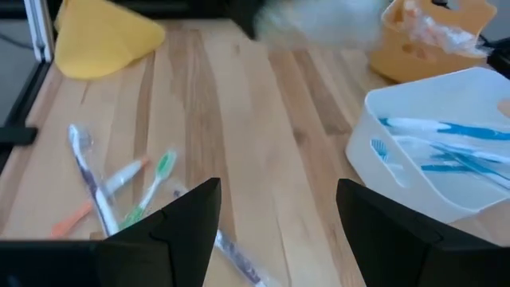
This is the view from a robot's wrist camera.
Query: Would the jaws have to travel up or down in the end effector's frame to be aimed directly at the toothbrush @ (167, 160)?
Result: down
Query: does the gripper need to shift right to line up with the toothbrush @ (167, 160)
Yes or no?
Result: no
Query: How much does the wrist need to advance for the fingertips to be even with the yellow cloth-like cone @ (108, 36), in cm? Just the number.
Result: 29.2
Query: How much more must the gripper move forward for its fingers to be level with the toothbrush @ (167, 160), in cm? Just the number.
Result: 17.0
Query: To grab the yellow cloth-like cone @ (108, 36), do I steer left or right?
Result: left
